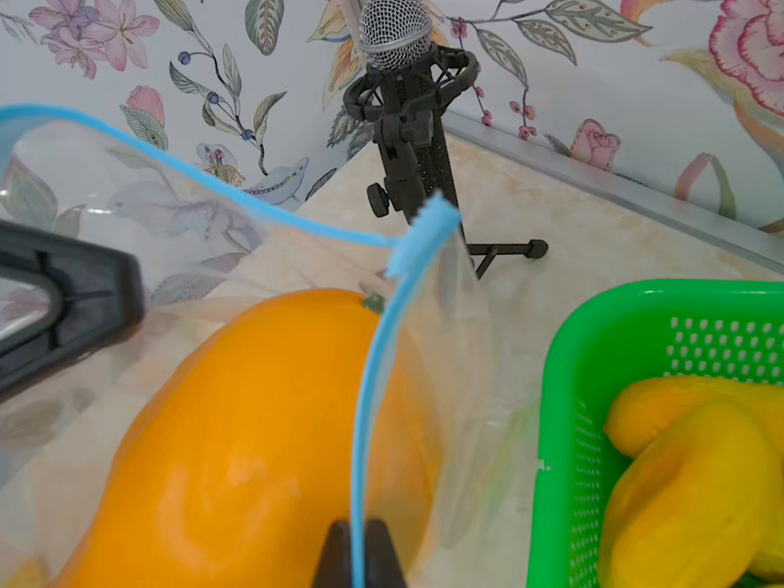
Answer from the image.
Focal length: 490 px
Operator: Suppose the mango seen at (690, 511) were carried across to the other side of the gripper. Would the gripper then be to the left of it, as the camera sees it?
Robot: no
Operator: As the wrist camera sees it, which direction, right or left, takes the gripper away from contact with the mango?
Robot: left
